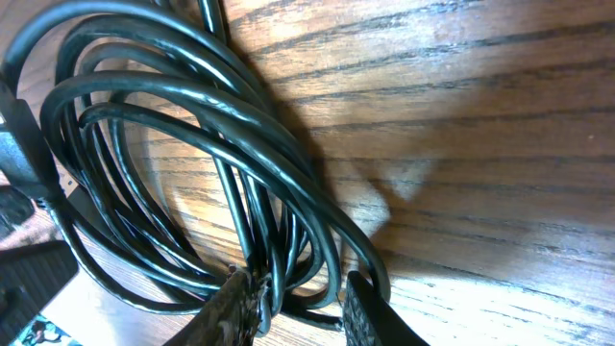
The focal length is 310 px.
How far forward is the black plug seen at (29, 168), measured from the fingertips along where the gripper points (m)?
0.020 m.

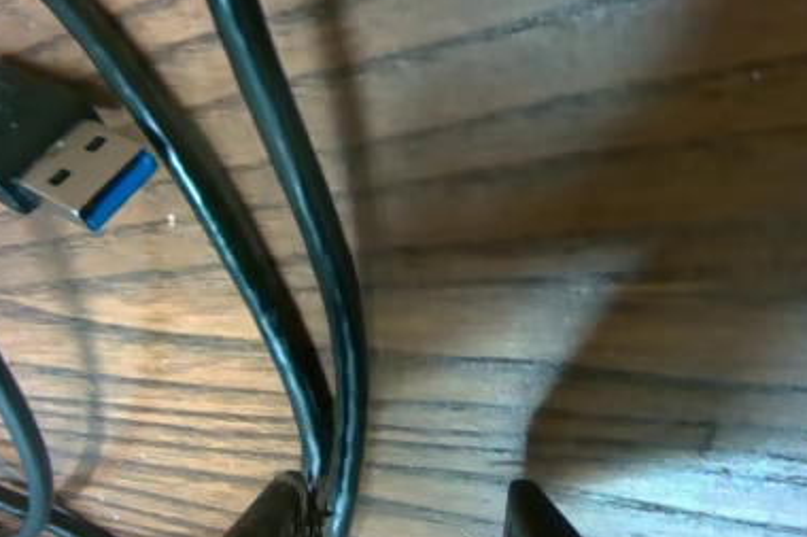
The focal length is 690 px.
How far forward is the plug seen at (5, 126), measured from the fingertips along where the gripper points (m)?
0.019 m.

